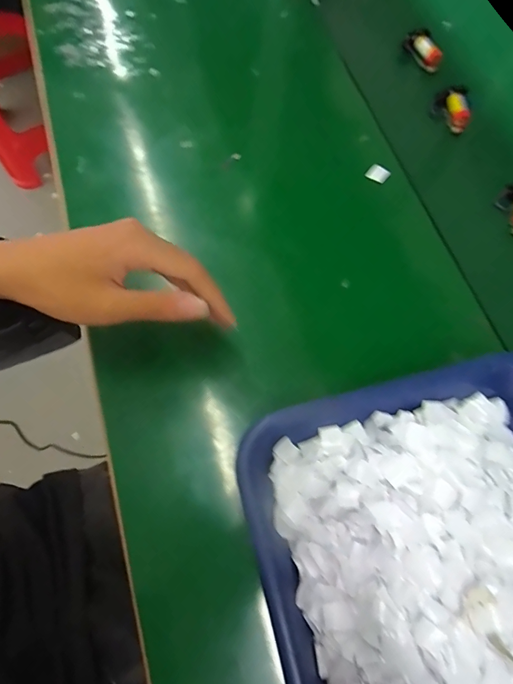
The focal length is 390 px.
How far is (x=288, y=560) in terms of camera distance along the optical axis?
0.27 meters

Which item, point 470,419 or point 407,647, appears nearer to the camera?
point 407,647

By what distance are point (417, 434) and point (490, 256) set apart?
223mm

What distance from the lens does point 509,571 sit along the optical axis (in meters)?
0.27

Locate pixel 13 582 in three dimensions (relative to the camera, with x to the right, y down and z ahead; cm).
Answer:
(-20.0, 19.8, 32.2)

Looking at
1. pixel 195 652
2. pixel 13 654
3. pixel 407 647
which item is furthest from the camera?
pixel 195 652

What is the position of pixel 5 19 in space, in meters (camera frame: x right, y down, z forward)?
(-0.603, -0.773, 0.949)

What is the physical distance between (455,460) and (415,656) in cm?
12.9

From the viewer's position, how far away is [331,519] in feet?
0.90

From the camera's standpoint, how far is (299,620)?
0.25 metres

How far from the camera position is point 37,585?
1.062 feet

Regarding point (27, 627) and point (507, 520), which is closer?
point (507, 520)

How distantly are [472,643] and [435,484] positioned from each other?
0.317 feet

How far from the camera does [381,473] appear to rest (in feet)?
0.93

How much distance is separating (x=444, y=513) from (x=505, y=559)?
4.9 cm

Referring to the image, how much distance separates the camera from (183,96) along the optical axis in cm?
58.6

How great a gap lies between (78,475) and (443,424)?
1.197 ft

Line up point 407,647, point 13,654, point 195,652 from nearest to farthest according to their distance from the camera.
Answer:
point 407,647
point 13,654
point 195,652

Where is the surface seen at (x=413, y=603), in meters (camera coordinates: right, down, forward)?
(0.105, 0.175, 0.263)

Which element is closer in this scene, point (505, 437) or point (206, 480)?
point (505, 437)

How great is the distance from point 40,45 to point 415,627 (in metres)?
0.68

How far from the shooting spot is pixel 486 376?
1.002ft

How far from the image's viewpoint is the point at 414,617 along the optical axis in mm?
259
